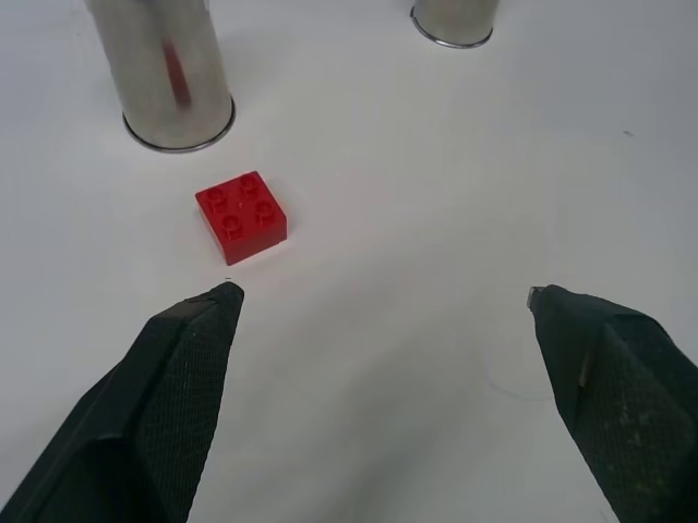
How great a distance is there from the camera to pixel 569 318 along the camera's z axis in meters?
0.082

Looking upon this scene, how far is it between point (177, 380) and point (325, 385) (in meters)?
0.115

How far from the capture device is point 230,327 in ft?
0.309

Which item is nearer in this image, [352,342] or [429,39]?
[352,342]

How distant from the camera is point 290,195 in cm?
22.7

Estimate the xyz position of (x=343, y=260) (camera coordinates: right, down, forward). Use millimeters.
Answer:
(-3, -1, 212)

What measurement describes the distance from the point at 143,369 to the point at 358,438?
12.1 cm

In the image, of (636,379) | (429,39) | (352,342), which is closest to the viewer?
(636,379)

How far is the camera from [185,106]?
0.716ft

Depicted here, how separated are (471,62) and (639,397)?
0.901 ft

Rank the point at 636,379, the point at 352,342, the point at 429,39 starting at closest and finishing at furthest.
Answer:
the point at 636,379, the point at 352,342, the point at 429,39

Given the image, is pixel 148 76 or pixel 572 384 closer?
pixel 572 384

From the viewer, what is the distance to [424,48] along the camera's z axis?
28.9cm

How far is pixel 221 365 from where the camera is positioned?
0.288 feet

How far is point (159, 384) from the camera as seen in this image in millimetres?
63

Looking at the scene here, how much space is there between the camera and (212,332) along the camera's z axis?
8.3 centimetres

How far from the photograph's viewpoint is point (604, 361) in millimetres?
71

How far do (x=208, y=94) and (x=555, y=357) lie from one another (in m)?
0.209

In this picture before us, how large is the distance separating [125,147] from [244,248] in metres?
0.095

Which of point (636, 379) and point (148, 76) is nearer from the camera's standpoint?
point (636, 379)

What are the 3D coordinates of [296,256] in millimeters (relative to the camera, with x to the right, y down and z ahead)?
(-26, -3, 211)

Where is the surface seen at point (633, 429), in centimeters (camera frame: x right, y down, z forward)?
(4.4, 2.6, 6.5)

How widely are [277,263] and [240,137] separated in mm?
82
